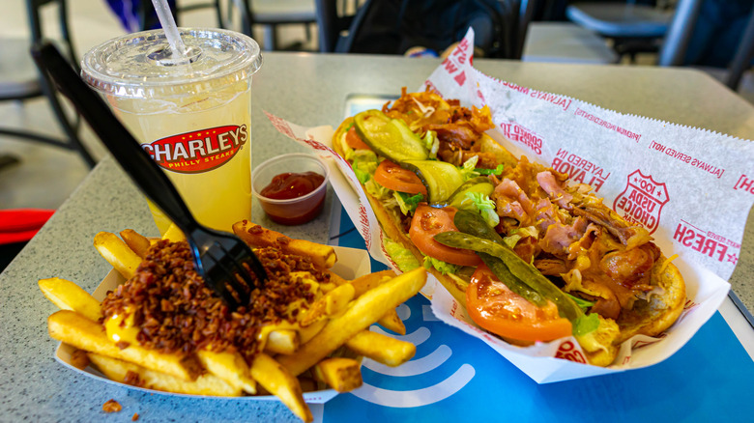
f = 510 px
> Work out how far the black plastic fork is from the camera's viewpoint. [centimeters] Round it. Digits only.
20
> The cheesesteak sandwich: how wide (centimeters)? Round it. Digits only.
9
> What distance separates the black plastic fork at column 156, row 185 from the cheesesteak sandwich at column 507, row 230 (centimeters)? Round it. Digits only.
20
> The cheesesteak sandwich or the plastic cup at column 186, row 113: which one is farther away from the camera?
cheesesteak sandwich
